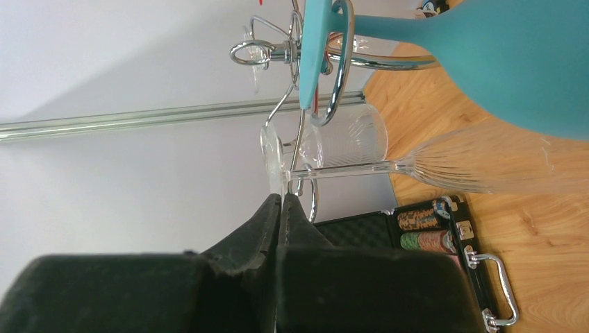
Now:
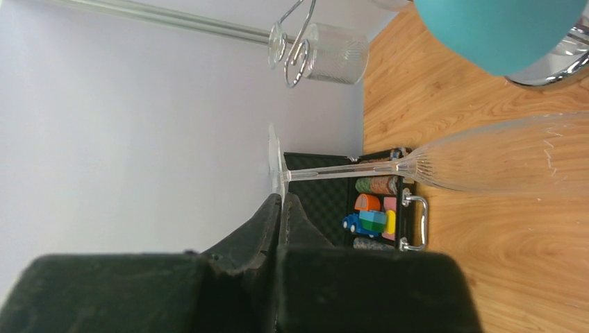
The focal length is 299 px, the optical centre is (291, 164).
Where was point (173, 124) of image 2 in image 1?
[186, 225]
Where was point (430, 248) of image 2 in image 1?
[526, 319]
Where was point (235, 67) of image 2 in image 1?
[237, 146]
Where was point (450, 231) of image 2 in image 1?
[549, 297]
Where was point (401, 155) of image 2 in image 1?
[447, 206]
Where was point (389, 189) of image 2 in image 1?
[445, 248]
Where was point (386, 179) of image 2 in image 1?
[437, 236]
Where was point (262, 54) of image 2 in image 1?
[261, 124]
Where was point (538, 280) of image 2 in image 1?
out of view
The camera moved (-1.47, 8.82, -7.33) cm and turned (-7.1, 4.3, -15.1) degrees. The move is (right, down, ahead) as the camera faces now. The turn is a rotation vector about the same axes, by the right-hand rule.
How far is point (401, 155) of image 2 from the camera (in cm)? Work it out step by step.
Same point in image 1: (447, 206)
Lens distortion: small
Corrected for the turn = (447, 206) rotated by (7.1, -4.3, 15.1) degrees = (407, 203)
Parallax in y = 203 − 155 = 48 px
Pixels from centre = 203 − 164 = 39 px
Depth = (focal length × move down − pixels from centre × move ahead) / parallax = (299 × 8.82 − 39 × (-7.33)) / 48 = (2637.18 − (-285.87)) / 48 = 2923.05 / 48 = 60.9 cm
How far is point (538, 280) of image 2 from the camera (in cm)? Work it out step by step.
Same point in image 1: out of view, so can't triangulate
Depth by eye ≈ 36.3 cm
